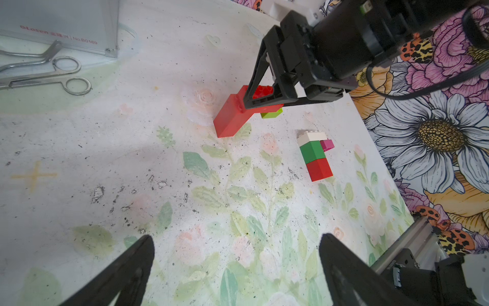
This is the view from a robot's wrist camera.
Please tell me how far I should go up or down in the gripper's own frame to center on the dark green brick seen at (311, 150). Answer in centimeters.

down: 8.3

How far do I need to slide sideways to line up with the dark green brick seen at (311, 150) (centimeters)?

right: 15.6

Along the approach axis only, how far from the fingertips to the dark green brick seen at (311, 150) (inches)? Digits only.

10.4

